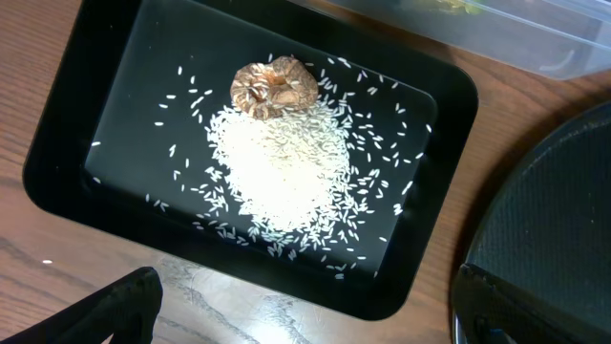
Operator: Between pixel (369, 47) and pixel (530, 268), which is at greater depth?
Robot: pixel (530, 268)
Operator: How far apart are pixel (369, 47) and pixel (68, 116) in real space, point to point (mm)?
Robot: around 219 mm
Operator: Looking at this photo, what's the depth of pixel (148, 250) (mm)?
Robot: around 247 mm
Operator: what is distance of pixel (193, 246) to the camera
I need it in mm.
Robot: around 229 mm
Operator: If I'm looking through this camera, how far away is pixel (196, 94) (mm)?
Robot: around 240 mm
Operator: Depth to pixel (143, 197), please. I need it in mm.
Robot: around 242 mm
